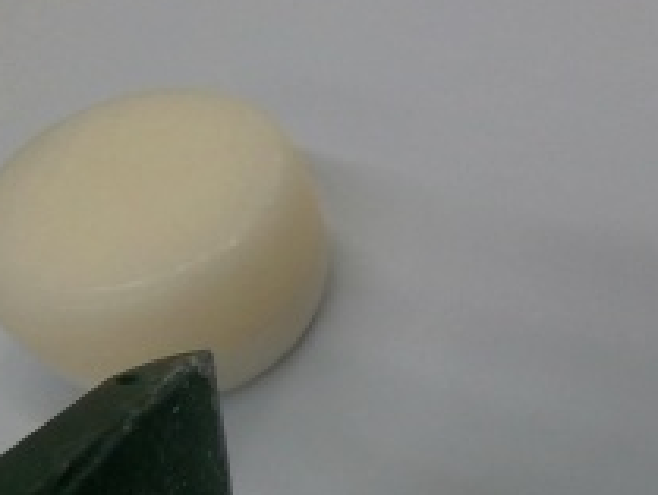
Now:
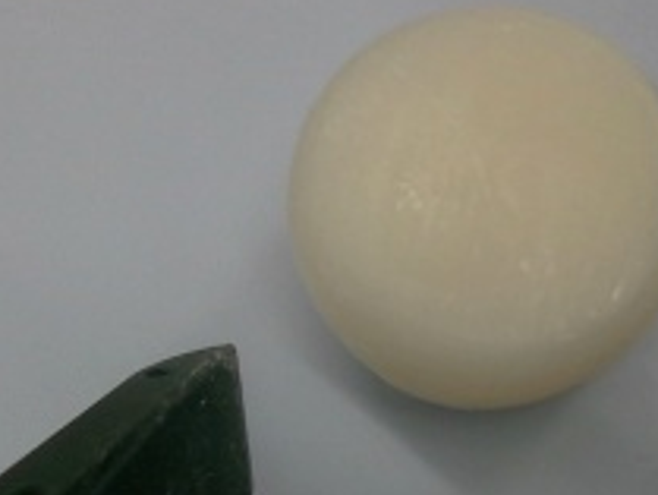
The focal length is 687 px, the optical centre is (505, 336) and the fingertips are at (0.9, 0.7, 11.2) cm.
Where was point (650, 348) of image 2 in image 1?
[343, 322]
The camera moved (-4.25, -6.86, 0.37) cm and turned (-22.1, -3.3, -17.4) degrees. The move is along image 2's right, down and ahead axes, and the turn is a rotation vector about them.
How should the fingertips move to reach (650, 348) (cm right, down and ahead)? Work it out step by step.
Match in image 1: (343, 322)
Lens distortion: small
Without the rotation = (343, 322) rotated by (22.1, 3.3, 17.4) degrees = (425, -2)
Disparity in y = -2 − 348 = -350 px
Pixels from centre = -2 − 336 = -338 px
Depth = (focal length × move down − pixels from centre × move ahead) / disparity = (687 × (-6.86) − (-338) × 0.37) / (-350) = (-4712.82 − (-125.06)) / (-350) = -4587.76 / (-350) = 13.1 cm
Right of the camera = (x − centre x) × depth / focal length = (650 − 505) × 13.1 / 687 = 2.8 cm
Down from the camera = (y − centre y) × depth / focal length = (348 − 336) × 13.1 / 687 = 0.2 cm
Offset = (right, down, depth) − fingertips = (2.8, 0.2, 13.1) − (0.9, 0.7, 11.2) = (1.9, -0.5, 1.9) cm
Would closing now pinch that exact spot? no
